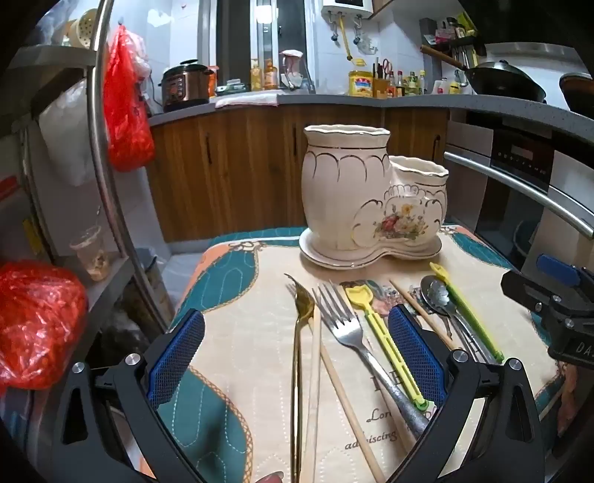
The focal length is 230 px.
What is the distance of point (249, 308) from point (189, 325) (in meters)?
0.123

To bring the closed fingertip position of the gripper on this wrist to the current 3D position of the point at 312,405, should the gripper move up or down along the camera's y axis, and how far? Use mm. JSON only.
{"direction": "down", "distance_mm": 75}

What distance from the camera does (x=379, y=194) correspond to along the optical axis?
0.652ft

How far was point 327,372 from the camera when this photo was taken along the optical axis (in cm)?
15.3

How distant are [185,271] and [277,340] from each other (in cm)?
110.0

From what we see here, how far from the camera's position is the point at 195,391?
0.437 feet

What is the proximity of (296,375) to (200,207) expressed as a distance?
3.654ft

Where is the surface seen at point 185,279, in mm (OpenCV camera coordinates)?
(-572, 171, 1058)

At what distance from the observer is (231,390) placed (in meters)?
0.138

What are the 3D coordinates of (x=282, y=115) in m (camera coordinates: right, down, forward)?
(-0.069, -0.587, 0.915)

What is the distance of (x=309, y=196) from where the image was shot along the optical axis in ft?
0.722

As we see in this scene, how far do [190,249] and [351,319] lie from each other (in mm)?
1233

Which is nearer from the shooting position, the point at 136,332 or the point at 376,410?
the point at 376,410

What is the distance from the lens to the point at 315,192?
0.690 feet

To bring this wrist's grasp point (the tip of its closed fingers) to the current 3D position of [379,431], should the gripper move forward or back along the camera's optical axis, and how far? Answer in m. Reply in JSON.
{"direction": "back", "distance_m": 0.024}

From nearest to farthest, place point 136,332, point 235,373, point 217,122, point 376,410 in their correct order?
point 376,410
point 235,373
point 136,332
point 217,122

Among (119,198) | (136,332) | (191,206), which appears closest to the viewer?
(136,332)

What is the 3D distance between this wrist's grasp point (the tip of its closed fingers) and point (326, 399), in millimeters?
75

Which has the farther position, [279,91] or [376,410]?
[279,91]

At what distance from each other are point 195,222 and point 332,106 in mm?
905

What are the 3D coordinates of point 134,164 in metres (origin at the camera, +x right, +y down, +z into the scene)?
(-0.651, -0.328, 0.704)

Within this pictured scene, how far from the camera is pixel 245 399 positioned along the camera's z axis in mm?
133

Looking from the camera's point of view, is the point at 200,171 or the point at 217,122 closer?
the point at 217,122

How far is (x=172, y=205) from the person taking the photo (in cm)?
107.1

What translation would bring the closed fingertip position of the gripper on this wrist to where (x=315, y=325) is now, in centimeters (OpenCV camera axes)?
(1.6, 3.5, 6.4)

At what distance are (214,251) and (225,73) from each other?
165.5cm

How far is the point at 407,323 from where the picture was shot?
90 mm
